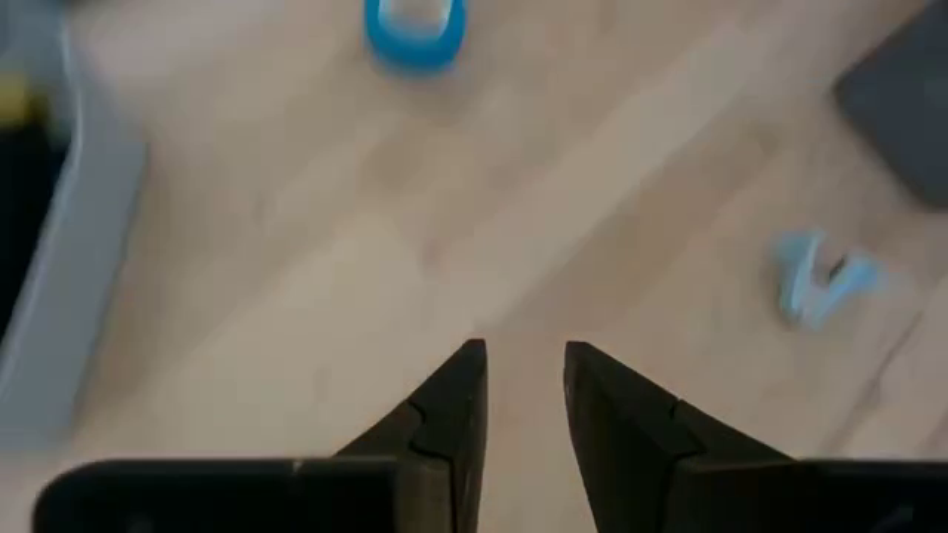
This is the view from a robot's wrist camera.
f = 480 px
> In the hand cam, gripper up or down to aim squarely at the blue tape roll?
Up
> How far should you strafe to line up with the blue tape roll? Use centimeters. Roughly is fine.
Left by 5 cm
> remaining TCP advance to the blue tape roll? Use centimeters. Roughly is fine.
22 cm
